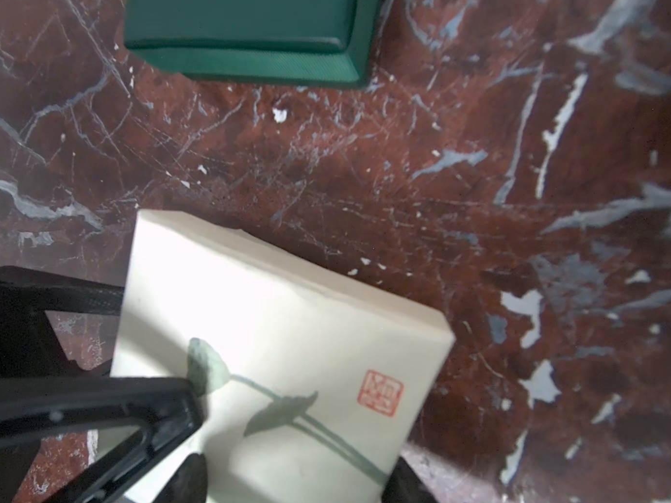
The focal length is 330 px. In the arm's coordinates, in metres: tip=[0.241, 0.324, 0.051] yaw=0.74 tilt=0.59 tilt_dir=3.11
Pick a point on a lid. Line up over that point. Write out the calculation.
Lid: pixel (264, 300)
Spot straight below the gripper: (292, 467)
Error right in the picture: about -0.002 m
Error up in the picture: about 0.047 m
Picture right, in the arm's axes = (cos(yaw), sin(yaw)) = (cos(0.74), sin(0.74)) = (0.738, 0.674)
Picture up, in the arm's axes = (-sin(yaw), cos(yaw)) = (-0.674, 0.738)
Move = error right * picture right + error up * picture up = -0.002 * (0.738, 0.674) + 0.047 * (-0.674, 0.738) = (-0.033, 0.033) m
Goal = tip + move = (0.241, 0.324) + (-0.033, 0.033) = (0.208, 0.357) m
Length of the move = sqrt((-0.033)^2 + 0.033^2) = 0.047 m
Lined up to begin with (within 0.02 m)? 0.047 >= 0.02, so no
